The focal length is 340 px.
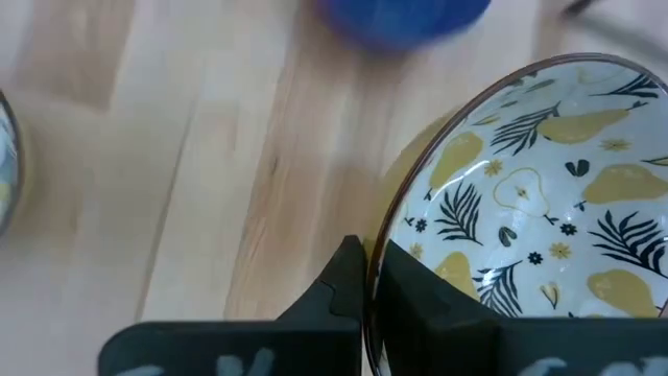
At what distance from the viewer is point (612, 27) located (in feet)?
0.897

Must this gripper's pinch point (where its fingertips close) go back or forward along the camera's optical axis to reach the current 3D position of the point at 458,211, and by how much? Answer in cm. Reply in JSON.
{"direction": "forward", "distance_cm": 3.0}

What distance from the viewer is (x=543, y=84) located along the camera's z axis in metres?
0.113

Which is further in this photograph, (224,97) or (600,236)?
(224,97)

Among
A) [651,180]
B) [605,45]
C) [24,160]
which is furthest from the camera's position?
[605,45]

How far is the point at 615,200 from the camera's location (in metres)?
0.141

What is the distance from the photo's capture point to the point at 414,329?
0.064 m

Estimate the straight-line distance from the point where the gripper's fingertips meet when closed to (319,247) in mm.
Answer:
109

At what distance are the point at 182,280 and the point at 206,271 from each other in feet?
0.046

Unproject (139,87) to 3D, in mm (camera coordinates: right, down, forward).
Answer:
(-111, -58, 190)

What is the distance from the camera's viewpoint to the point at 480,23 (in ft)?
0.801

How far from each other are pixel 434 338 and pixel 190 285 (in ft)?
0.577

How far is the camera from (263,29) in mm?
207

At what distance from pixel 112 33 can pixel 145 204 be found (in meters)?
0.096

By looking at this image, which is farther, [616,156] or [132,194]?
[132,194]

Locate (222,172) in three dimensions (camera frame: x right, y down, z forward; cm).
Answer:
(-6.7, -1.0, 20.1)

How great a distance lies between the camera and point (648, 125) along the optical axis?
0.412ft

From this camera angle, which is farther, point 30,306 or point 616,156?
point 30,306

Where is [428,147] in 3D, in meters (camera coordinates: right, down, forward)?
(0.024, -0.011, 0.089)

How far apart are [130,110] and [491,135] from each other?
186 millimetres

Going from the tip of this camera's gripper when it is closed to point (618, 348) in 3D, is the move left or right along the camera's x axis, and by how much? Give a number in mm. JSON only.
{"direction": "right", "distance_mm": 20}

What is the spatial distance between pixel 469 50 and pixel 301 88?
0.414 ft

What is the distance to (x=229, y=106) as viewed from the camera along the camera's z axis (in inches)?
7.94

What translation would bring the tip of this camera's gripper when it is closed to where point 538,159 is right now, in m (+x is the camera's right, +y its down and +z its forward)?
(0.073, -0.031, 0.031)

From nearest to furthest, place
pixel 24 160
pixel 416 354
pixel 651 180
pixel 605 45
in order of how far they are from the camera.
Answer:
pixel 416 354, pixel 651 180, pixel 24 160, pixel 605 45

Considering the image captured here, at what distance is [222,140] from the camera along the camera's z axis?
0.201 meters
